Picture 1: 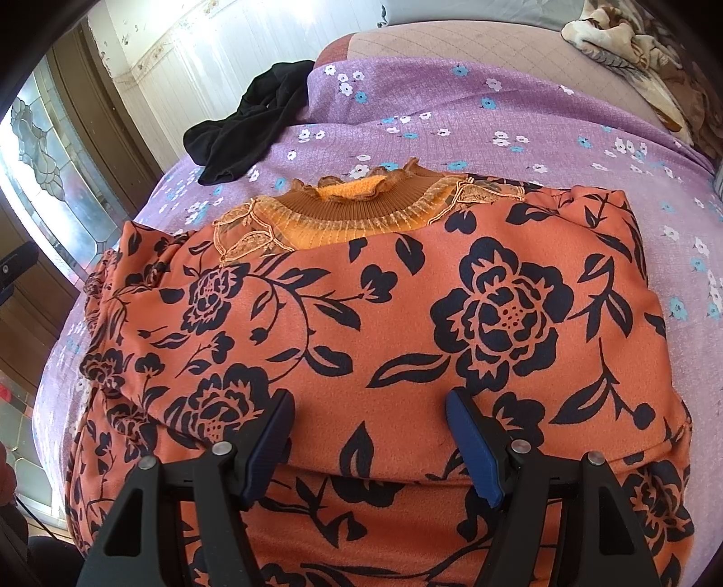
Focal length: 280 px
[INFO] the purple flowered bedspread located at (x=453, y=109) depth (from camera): 31.2 centimetres
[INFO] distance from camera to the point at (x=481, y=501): 8.8 centimetres
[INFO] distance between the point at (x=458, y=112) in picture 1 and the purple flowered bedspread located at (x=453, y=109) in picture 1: 1.7 centimetres
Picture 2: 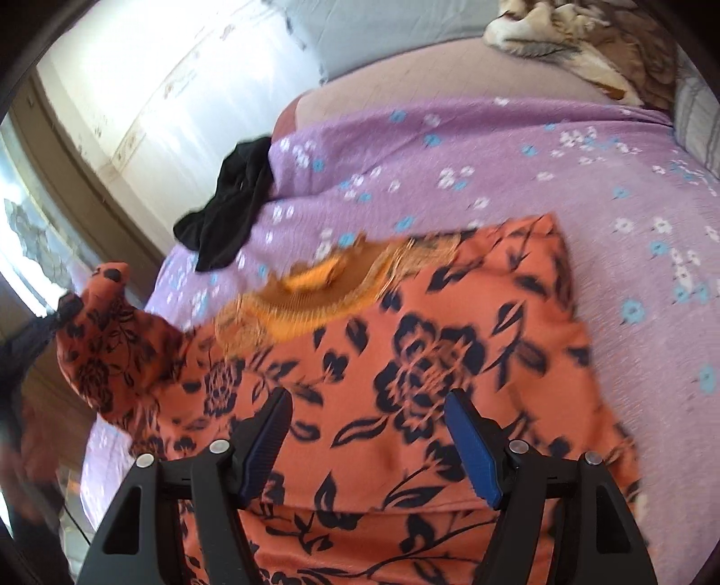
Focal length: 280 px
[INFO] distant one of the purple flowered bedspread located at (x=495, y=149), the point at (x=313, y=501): the purple flowered bedspread located at (x=495, y=149)
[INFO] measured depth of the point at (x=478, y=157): 32.1 centimetres
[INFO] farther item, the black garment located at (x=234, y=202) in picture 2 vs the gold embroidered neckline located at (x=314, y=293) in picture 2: the black garment
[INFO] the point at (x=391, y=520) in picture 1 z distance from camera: 8.9 centimetres
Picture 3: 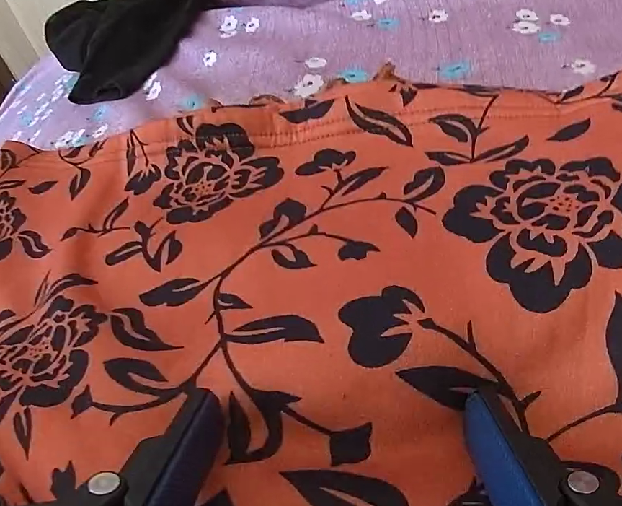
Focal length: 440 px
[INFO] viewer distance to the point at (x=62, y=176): 28.2 centimetres
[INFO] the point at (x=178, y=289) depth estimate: 17.1 centimetres
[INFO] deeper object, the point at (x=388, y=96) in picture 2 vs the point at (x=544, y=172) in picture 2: the point at (x=388, y=96) in picture 2
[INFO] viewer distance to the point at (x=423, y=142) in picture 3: 19.9 centimetres
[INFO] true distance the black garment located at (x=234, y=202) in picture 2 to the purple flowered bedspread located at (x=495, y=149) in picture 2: 48.9 centimetres
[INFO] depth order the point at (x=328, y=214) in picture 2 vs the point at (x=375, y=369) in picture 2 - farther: the point at (x=328, y=214) in picture 2
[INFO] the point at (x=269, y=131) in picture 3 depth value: 23.5 centimetres
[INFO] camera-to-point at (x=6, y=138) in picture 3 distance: 52.6 centimetres
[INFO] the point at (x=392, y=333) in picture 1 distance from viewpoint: 13.6 centimetres
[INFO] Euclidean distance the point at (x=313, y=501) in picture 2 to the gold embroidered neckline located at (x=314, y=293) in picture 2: 18.1 centimetres
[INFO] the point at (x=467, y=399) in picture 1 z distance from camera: 10.0 centimetres
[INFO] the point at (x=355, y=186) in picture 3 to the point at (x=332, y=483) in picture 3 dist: 12.7 centimetres
